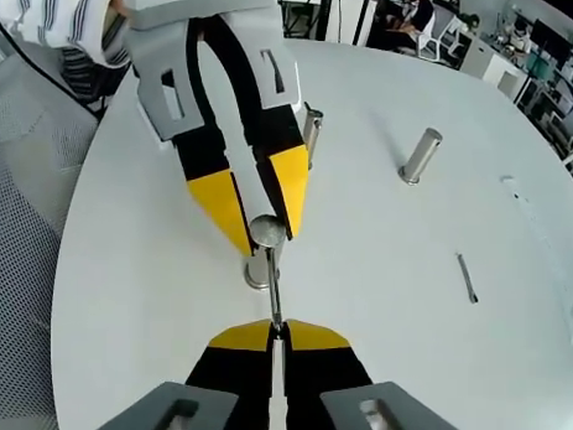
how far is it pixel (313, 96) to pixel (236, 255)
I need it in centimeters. 26.1 centimetres
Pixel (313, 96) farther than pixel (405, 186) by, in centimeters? 8.0 centimetres
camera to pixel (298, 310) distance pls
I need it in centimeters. 17.8 centimetres
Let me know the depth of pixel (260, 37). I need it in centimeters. 11.2 centimetres
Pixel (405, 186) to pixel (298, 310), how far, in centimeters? 17.7 centimetres
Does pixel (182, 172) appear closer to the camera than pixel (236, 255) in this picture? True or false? false
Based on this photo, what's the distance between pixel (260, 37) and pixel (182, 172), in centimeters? 15.8 centimetres
